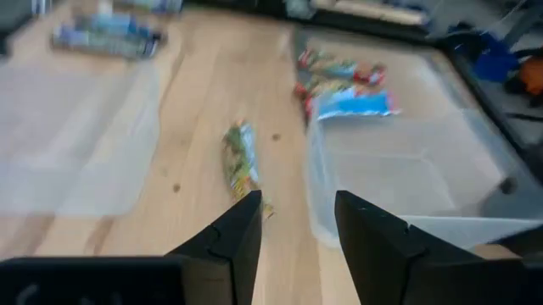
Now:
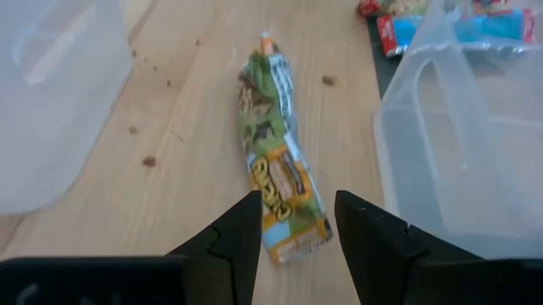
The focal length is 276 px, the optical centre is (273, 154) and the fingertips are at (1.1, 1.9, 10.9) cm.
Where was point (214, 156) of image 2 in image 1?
[212, 183]
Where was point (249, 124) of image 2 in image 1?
[231, 164]
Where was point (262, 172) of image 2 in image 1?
[239, 188]
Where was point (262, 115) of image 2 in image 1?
[238, 159]
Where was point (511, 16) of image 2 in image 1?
[378, 95]
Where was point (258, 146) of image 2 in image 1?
[236, 176]
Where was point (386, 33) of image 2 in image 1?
[309, 107]
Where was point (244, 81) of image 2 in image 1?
[227, 141]
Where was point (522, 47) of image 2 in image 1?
[387, 112]
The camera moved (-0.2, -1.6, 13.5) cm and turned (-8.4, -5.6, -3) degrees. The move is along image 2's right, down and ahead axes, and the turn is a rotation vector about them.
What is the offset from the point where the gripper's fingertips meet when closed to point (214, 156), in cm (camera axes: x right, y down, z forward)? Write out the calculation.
In image 1: (212, 183)
Lens distortion: small
With the camera's turn undone = (212, 183) rotated by (8.4, 5.6, 3) degrees = (240, 140)
Parallax in x = 240 − 214 = 26 px
Pixels from centre = 240 − 273 = -33 px
Depth = (focal length × move right − pixels from centre × move ahead) ÷ parallax = (276 × (-0.2) − (-33) × 13.5) ÷ 26 = (-55.2 − (-445.5)) ÷ 26 = 390.3 ÷ 26 = 15.0 cm
Right of the camera = (x − centre x) × depth ÷ focal length = (214 − 273) × 15.0 ÷ 276 = -3.2 cm
Down from the camera = (y − centre y) × depth ÷ focal length = (156 − 154) × 15.0 ÷ 276 = 0.1 cm
Offset = (right, down, depth) − fingertips = (-3.2, 0.1, 15.0) − (1.1, 1.9, 10.9) = (-4.3, -1.8, 4.1) cm
Is that point where the fingertips would close? no
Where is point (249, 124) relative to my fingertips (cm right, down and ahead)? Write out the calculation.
In image 1: (231, 164)
Lens distortion: small, but the point shifts too little to triangulate reliably
Estimated depth ≈ 14.7 cm
Right of the camera = (x − centre x) × depth ÷ focal length = (249 − 273) × 14.7 ÷ 276 = -1.3 cm
Down from the camera = (y − centre y) × depth ÷ focal length = (124 − 154) × 14.7 ÷ 276 = -1.6 cm
Offset = (right, down, depth) − fingertips = (-1.3, -1.6, 14.7) − (1.1, 1.9, 10.9) = (-2.4, -3.5, 3.8) cm
Is that point where the fingertips would close? no
